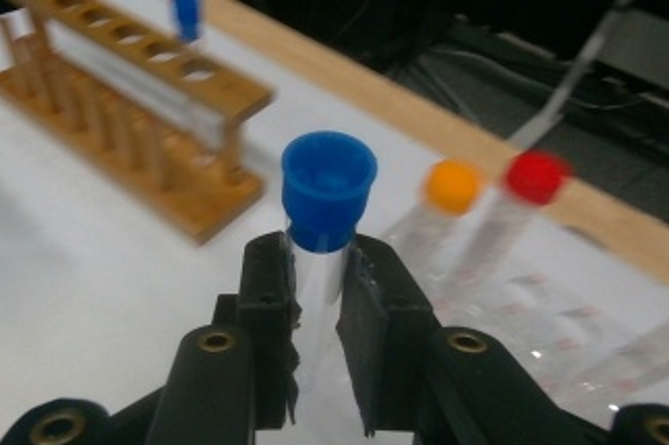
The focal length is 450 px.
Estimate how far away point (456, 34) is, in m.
1.910
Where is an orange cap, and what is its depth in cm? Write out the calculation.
Position in the image: (452, 185)
Edges: (429, 174), (477, 198)
Apparent span = √((477 - 429)² + (198 - 174)²) = 54 px
True span ≈ 2.0 cm
Depth = focal length · true span / apparent span = 450 · 2.0 / 54 = 16.7 cm
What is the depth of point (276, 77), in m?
0.427
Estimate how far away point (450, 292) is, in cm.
19.9
